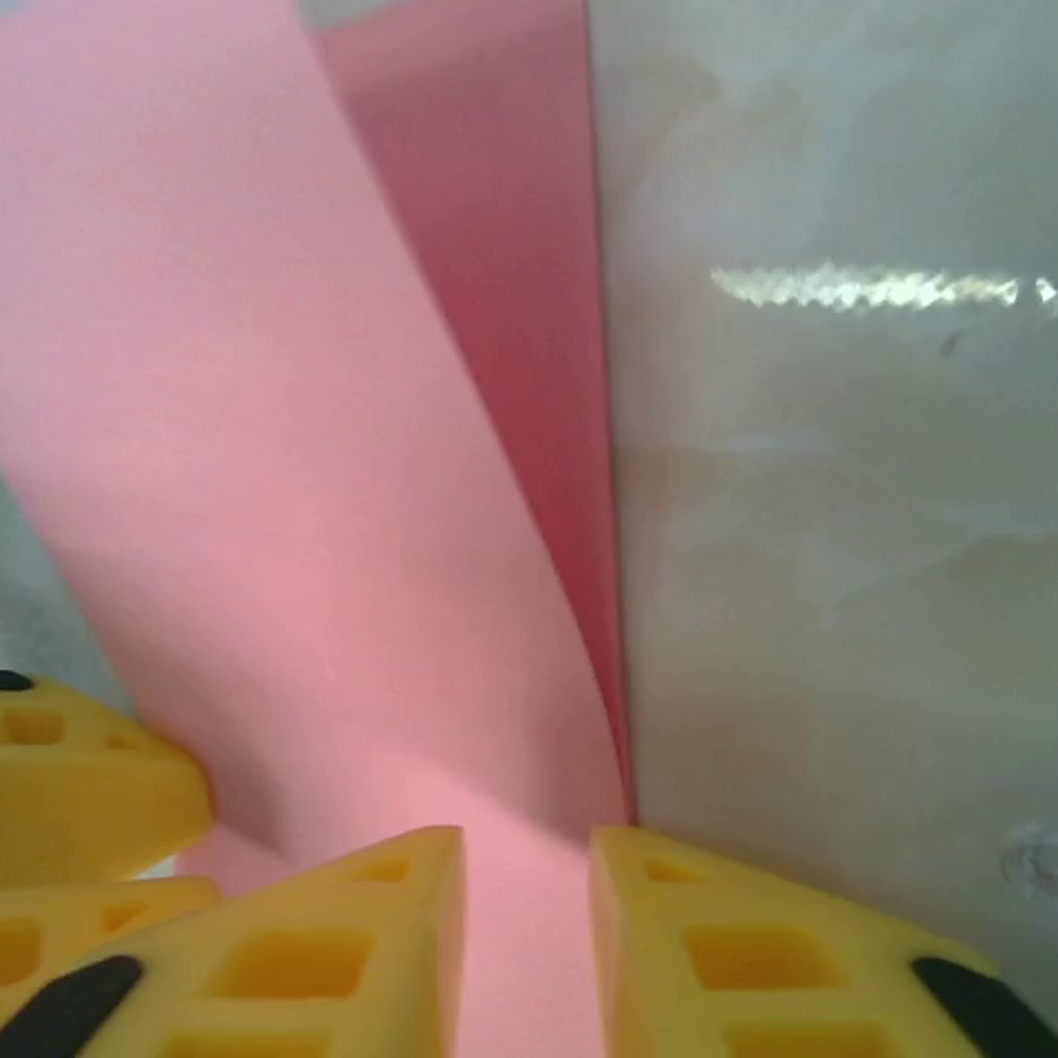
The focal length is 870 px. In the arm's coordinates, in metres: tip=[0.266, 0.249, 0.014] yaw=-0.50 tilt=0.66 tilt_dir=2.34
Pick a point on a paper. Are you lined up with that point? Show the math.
Paper: at (120, 210)
Where the gripper would land, going straight down: (557, 843)
Gap right in the image ≈ -0.067 m
Gap up in the image ≈ 0.071 m
Image right, in the arm's axes = (cos(yaw), sin(yaw)) = (cos(-0.50), sin(-0.50)) = (0.878, -0.479)
Image up, in the arm's axes = (-sin(yaw), cos(yaw)) = (0.479, 0.878)
Move = gap right · image right + gap up · image up = -0.067 · (0.878, -0.479) + 0.071 · (0.479, 0.878) = (-0.025, 0.094) m
Goal = tip + move = (0.266, 0.249) + (-0.025, 0.094) = (0.241, 0.343) m
Length of the move = √((-0.025)² + 0.094²) = 0.097 m
Lined up (within 0.02 m)? 0.097 ≥ 0.02, so no
